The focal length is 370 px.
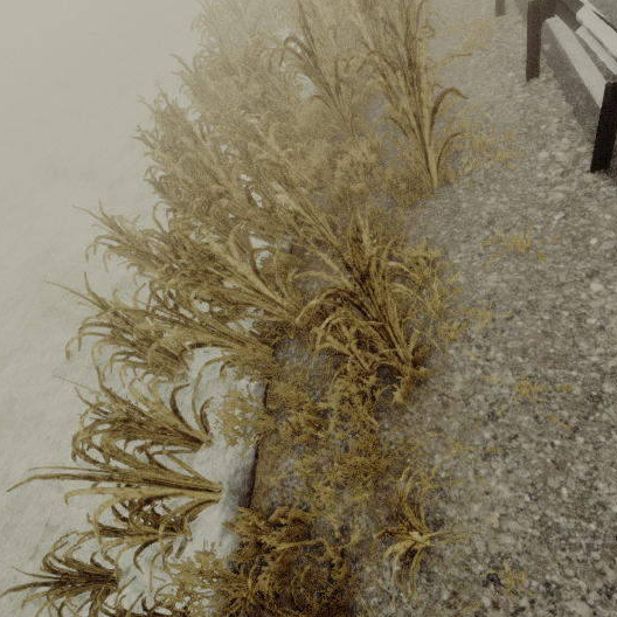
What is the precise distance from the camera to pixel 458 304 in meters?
3.51

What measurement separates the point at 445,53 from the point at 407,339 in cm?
516

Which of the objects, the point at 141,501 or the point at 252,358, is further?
the point at 252,358

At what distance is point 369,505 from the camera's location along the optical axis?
2949mm

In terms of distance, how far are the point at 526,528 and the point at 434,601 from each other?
76 centimetres

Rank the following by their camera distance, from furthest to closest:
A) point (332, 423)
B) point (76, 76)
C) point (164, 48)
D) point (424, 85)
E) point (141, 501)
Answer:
point (76, 76)
point (164, 48)
point (424, 85)
point (141, 501)
point (332, 423)

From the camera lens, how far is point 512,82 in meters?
4.82

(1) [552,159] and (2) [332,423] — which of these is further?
(1) [552,159]

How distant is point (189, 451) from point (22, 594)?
276 centimetres

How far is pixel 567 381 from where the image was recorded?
2837mm

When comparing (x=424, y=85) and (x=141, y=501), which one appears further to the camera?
(x=424, y=85)

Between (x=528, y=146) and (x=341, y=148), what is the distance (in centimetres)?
234

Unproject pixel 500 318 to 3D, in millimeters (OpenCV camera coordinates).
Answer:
(1658, 77, 3258)

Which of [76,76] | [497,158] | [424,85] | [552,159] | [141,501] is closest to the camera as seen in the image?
[141,501]

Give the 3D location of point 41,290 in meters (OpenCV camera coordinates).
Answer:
(-6.23, -0.44, 8.63)

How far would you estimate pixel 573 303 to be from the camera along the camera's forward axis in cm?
310

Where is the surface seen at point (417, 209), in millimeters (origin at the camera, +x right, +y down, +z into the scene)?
(1271, -1162, 4324)

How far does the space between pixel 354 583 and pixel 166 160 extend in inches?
236

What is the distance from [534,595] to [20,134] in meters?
27.8

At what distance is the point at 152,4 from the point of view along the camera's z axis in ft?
86.6

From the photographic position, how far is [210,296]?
434 cm

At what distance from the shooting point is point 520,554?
8.07ft

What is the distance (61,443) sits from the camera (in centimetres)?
553
